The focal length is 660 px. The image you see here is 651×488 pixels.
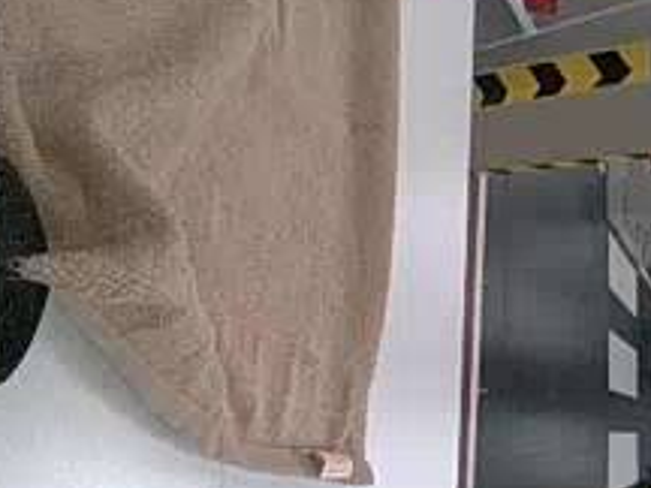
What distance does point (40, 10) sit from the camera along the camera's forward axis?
9.29 inches

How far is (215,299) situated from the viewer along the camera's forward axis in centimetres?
30.8

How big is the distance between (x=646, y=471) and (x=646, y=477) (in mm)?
92

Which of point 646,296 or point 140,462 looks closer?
point 140,462

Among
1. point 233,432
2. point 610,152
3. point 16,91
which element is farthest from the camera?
point 610,152

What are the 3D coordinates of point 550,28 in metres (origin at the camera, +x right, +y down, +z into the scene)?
(0.712, -0.690, 2.185)

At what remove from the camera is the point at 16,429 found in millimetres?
219

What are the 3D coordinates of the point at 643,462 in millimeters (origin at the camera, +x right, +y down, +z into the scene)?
(3831, 2661, 8172)

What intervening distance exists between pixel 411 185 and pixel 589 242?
5.618 meters

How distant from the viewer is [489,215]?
334.7cm

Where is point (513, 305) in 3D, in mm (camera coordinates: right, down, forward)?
(1020, 342, 3679)

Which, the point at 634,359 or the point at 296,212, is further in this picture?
the point at 634,359

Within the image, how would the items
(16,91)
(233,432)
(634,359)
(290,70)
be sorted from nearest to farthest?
(16,91)
(233,432)
(290,70)
(634,359)

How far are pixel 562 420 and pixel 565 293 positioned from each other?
883 millimetres

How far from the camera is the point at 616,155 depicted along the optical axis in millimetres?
2754

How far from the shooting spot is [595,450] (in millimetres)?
5631

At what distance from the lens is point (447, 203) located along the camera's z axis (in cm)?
56.8

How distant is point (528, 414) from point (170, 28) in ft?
12.999

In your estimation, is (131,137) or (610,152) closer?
(131,137)

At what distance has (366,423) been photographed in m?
0.400

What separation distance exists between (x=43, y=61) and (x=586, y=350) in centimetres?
565.3

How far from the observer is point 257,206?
1.118 ft

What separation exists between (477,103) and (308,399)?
218.1 centimetres
